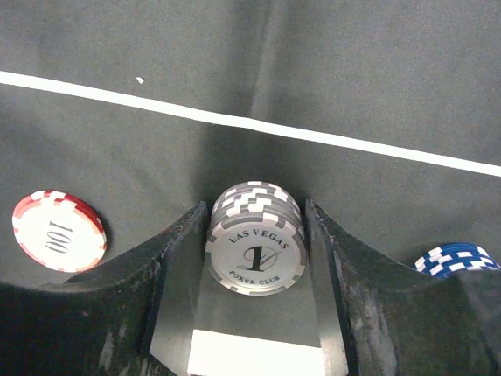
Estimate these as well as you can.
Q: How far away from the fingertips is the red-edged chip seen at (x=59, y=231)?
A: 8.8 cm
